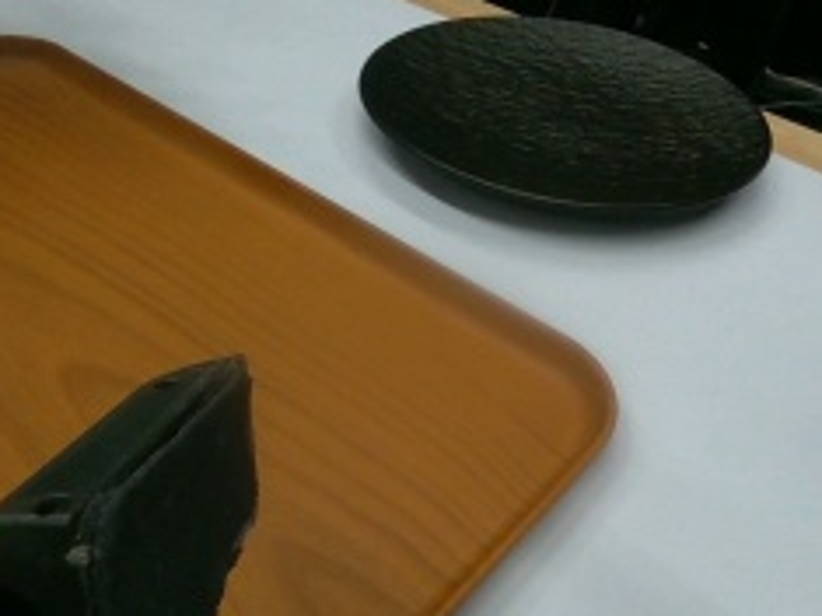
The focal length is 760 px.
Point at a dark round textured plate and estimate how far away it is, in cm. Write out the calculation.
Pixel: (561, 110)
Opposite edges: (360, 82), (768, 145)
Size in pixels = √((768 - 360)² + (145 - 82)²) = 413 px
True size ≈ 20.7 cm
Distance = focal length · true size / size in pixels = 760 · 20.7 / 413 = 38.1 cm
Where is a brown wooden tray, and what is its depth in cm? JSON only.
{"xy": [19, 246], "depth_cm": 28.9}
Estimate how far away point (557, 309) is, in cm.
30.2
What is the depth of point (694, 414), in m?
0.27
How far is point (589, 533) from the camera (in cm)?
22.7
